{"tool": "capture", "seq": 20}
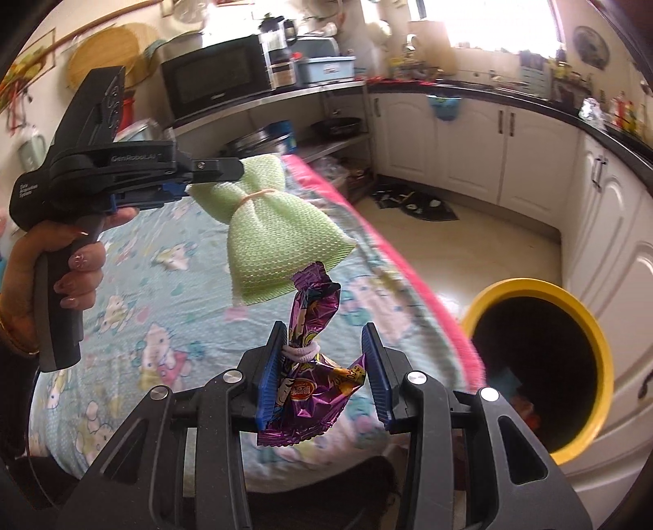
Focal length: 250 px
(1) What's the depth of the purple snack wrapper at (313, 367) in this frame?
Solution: about 101 mm
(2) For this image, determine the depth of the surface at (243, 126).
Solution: about 1191 mm
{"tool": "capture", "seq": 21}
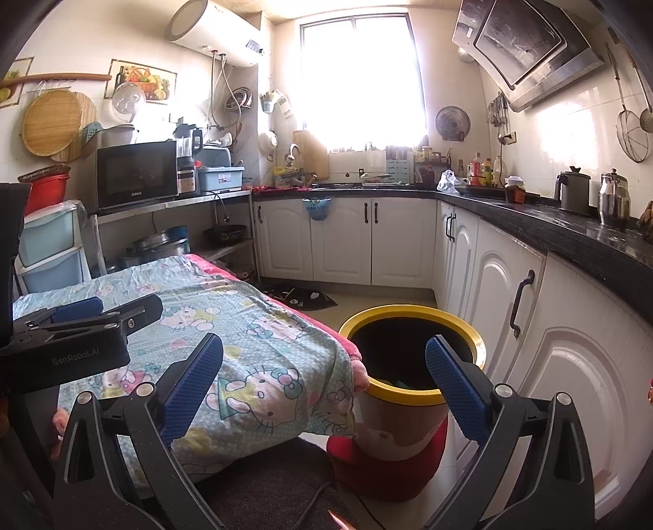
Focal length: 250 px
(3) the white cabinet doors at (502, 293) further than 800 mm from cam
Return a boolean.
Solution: false
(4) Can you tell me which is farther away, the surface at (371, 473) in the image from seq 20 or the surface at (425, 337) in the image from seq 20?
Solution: the surface at (425, 337) in the image from seq 20
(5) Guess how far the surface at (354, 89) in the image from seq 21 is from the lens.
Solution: about 1792 mm
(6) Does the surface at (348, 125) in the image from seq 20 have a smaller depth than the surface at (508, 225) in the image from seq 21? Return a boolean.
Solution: false
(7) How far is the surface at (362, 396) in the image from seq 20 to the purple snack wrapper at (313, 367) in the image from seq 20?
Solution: about 110 mm
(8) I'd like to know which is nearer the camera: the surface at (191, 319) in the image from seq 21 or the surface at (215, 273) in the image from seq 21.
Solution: the surface at (191, 319) in the image from seq 21
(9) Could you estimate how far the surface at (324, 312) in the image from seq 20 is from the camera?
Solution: about 105 mm
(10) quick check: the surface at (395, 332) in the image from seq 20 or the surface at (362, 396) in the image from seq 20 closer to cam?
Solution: the surface at (362, 396) in the image from seq 20
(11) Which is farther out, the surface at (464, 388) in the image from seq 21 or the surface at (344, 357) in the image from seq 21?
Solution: the surface at (344, 357) in the image from seq 21
